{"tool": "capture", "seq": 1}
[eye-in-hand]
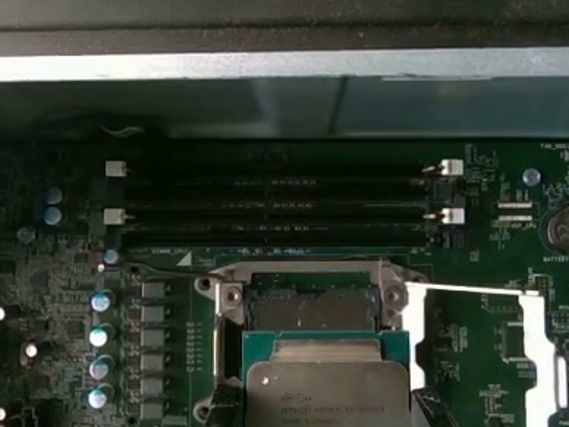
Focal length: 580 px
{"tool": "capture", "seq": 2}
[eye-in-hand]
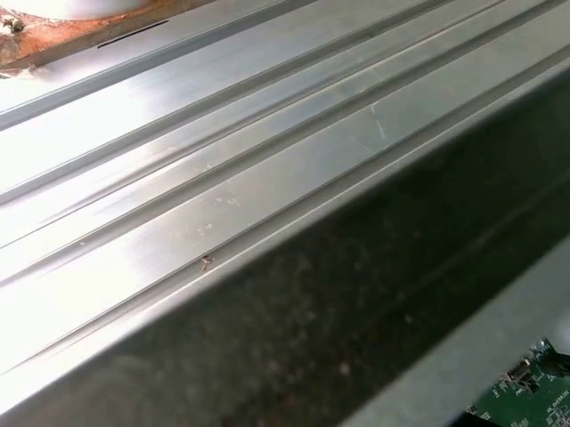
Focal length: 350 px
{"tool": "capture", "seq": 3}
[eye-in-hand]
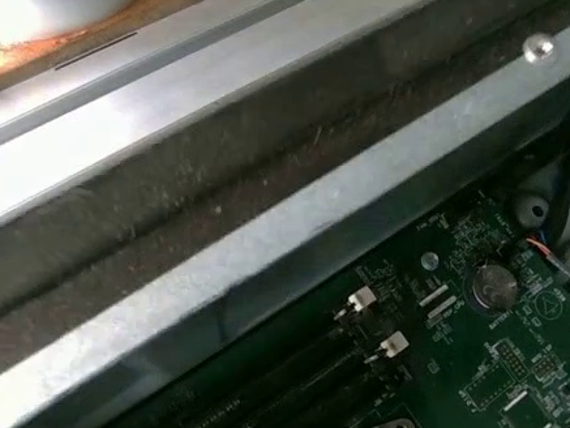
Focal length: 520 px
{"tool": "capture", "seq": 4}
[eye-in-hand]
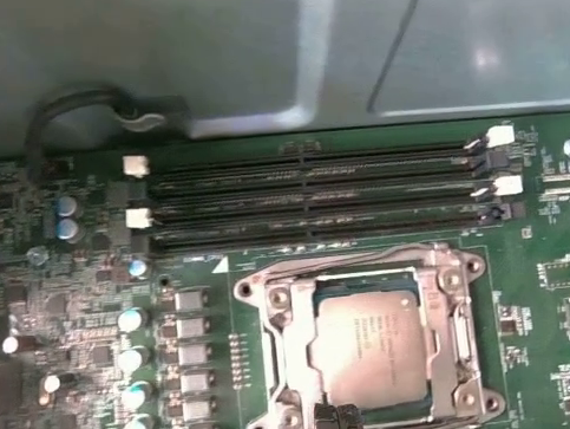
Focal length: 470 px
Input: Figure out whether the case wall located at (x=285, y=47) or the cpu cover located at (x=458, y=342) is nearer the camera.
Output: The case wall is nearer the lens.
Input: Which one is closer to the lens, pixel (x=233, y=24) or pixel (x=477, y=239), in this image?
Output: The nearer one is pixel (x=233, y=24).
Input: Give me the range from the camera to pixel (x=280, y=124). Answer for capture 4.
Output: Depth: 19.9 centimetres.
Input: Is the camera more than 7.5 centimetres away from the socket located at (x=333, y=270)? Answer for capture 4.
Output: Yes.
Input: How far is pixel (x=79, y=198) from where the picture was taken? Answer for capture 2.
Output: Around 18.2 centimetres.
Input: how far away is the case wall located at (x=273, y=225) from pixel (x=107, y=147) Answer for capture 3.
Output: My estimate is 20.8 centimetres.
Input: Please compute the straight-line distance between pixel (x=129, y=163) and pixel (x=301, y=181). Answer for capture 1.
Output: Around 7.8 centimetres, point to point.
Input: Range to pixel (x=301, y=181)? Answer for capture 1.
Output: About 25.9 centimetres.
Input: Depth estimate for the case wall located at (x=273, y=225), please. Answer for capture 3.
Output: The depth is 5.8 centimetres.
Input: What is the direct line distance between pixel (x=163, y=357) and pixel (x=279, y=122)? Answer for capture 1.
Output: Approximately 11.2 centimetres.
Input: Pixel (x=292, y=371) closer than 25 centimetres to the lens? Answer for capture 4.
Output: Yes.
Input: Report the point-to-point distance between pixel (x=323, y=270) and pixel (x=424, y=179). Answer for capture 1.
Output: It comes to 6.0 centimetres.
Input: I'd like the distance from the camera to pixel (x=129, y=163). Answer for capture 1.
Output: Roughly 26.1 centimetres from the viewpoint.
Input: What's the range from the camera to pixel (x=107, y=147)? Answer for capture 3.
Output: 24.6 centimetres, roughly.
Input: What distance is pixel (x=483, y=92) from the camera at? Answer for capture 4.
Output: Looks like 18.1 centimetres.
